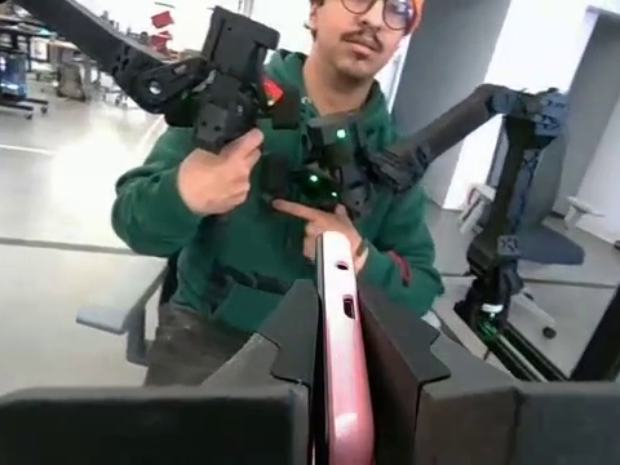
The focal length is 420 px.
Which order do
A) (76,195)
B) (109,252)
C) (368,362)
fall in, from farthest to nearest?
1. (76,195)
2. (109,252)
3. (368,362)

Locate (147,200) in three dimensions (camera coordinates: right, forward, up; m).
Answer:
(-0.220, 0.564, 0.043)

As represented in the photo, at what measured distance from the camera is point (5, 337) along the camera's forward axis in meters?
1.607

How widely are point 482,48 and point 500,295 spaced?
387.9 cm

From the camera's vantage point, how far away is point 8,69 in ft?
15.087

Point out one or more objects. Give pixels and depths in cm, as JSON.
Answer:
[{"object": "green hoodie", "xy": [258, 238], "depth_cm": 74.8}]

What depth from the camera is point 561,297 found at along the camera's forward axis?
3241mm

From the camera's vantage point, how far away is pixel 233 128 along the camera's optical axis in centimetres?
46.7

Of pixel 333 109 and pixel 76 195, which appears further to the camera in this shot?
pixel 76 195

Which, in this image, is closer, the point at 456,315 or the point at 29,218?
the point at 456,315

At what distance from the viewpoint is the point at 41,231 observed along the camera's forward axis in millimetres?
2404

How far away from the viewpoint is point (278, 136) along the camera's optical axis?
0.673m

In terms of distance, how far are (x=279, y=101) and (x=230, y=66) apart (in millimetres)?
92

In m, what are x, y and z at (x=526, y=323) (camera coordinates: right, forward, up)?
(1.422, 2.764, -0.598)

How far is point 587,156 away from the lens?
4.572 m

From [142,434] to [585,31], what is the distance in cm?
511.3

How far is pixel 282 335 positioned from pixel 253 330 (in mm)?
750

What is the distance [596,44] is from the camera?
13.433 feet
